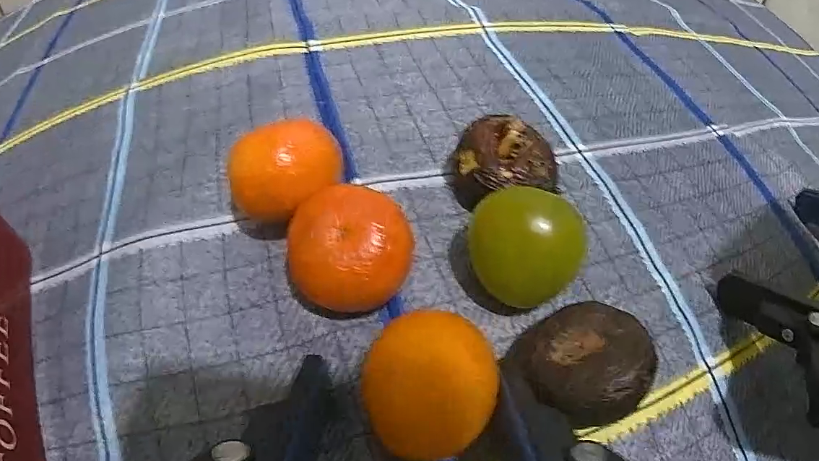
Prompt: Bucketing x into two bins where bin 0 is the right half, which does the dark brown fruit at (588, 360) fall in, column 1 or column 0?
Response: Column 0.

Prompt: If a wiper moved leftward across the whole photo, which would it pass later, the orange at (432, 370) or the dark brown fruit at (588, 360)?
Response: The orange.

